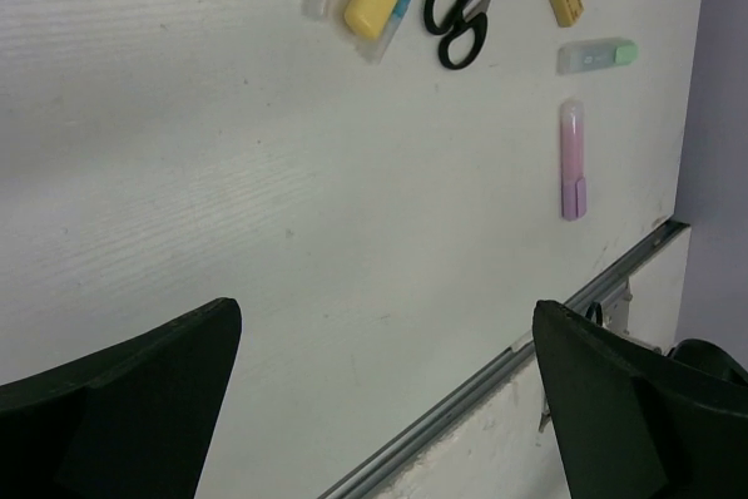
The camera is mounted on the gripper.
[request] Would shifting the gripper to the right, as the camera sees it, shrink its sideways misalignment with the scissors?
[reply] yes
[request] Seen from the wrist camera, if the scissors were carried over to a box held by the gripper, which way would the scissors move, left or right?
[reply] left
